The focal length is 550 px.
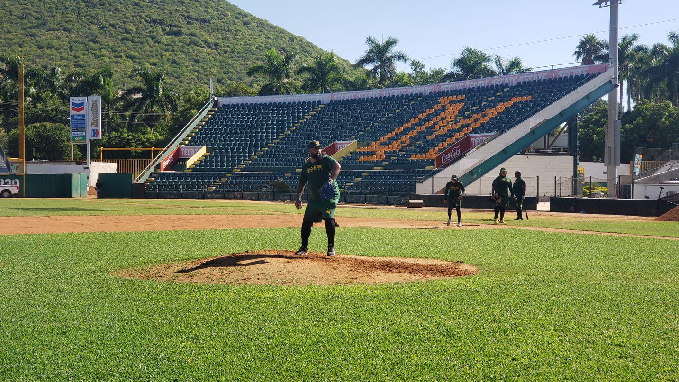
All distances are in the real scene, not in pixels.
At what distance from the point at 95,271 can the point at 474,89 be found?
4190cm

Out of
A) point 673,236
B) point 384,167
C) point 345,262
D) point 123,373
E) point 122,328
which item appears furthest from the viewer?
point 384,167

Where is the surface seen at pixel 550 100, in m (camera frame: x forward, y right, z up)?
(37.97, 14.64, 6.25)

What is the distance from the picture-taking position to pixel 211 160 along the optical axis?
46.1 m

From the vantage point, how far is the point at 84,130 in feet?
144

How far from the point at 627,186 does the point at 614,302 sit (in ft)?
101

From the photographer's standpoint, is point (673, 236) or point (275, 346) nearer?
point (275, 346)

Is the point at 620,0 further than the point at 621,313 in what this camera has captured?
Yes

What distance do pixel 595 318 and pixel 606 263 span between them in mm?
4169

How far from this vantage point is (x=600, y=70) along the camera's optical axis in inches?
1548

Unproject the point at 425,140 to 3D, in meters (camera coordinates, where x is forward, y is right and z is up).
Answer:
(41.47, 6.49, 3.85)

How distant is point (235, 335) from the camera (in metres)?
4.77

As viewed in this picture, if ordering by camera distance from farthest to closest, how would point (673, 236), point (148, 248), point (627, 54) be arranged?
point (627, 54), point (673, 236), point (148, 248)

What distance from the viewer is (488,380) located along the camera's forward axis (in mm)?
3801

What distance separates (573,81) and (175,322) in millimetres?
41237

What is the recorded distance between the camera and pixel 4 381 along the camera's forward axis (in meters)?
3.77

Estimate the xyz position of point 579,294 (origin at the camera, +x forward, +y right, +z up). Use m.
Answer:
(6.49, 2.84, -1.23)

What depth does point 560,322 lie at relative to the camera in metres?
5.19

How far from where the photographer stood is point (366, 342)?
4.57 m

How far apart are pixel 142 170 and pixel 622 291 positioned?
5024 centimetres

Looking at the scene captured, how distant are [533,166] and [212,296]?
37.2 m

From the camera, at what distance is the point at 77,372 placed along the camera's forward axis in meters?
3.92

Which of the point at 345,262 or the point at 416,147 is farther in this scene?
the point at 416,147
